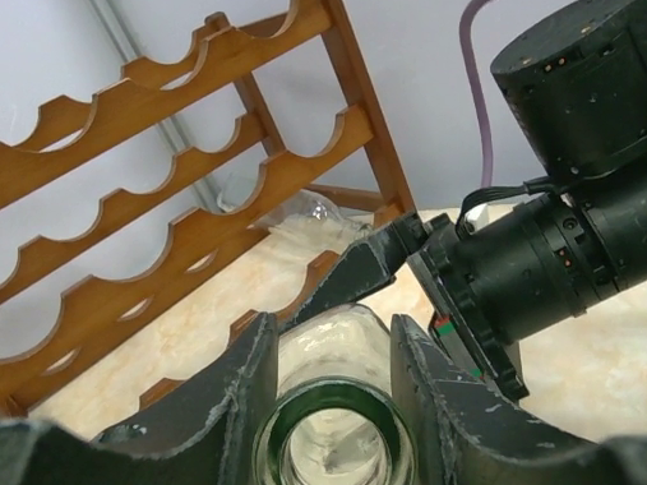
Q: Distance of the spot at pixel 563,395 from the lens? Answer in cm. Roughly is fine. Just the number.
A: 36
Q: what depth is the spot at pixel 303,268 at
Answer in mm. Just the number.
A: 621
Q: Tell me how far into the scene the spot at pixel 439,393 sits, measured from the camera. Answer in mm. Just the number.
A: 89
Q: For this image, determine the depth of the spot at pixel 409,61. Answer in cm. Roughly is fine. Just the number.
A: 62
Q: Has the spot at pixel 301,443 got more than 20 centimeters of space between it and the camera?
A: no
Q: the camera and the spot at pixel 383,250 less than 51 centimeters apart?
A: yes
